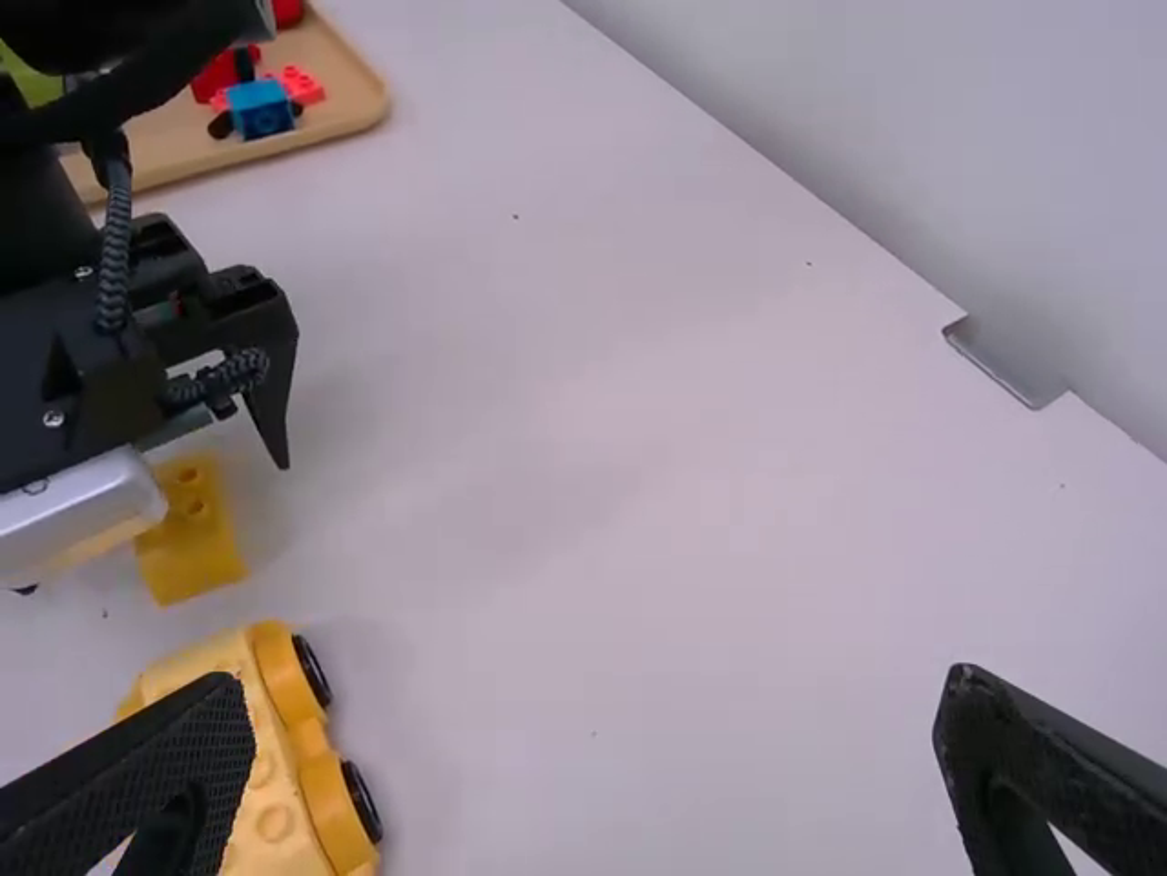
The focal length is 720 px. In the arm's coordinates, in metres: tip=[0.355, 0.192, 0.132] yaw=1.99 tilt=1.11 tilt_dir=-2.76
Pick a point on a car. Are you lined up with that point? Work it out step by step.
Car: pixel (276, 776)
Where the gripper would land, going straight down: (551, 874)
Offset right in the image: about -0.081 m
Offset up in the image: about 0.019 m
Image right, in the arm's axes = (cos(yaw), sin(yaw)) = (cos(1.99), sin(1.99)) = (-0.407, 0.913)
Image up, in the arm's axes = (-sin(yaw), cos(yaw)) = (-0.913, -0.407)
Move = offset right * image right + offset up * image up = -0.081 * (-0.407, 0.913) + 0.019 * (-0.913, -0.407) = (0.016, -0.082) m
Target = tip + move = (0.355, 0.192) + (0.016, -0.082) = (0.371, 0.110) m
Length of the move = sqrt(0.016^2 + (-0.082)^2) = 0.084 m
Lined up (within 0.02 m)? 0.084 >= 0.02, so no
